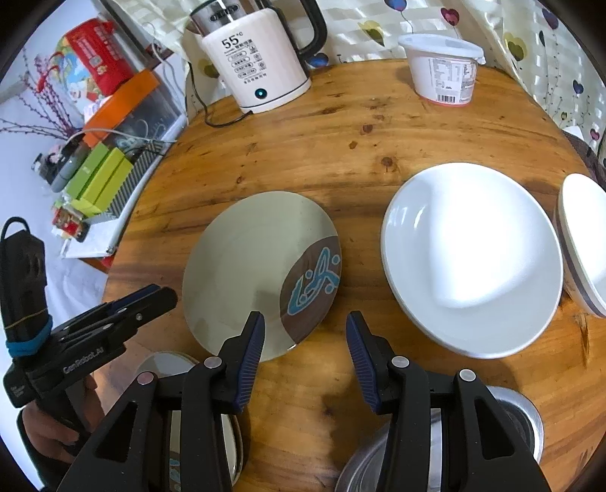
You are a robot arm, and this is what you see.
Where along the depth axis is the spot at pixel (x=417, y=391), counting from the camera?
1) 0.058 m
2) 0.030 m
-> 1
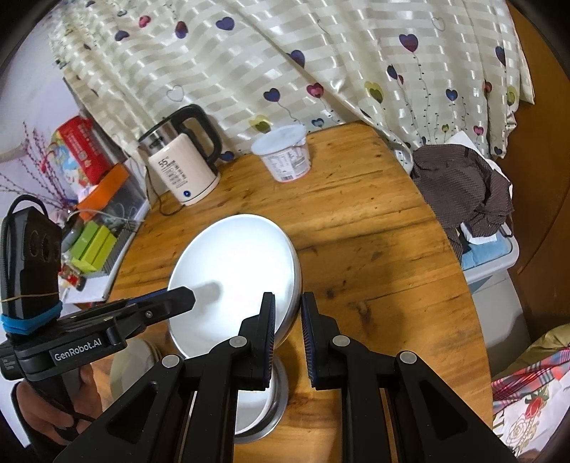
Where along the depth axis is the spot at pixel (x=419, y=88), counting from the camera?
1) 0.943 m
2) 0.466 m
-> 2
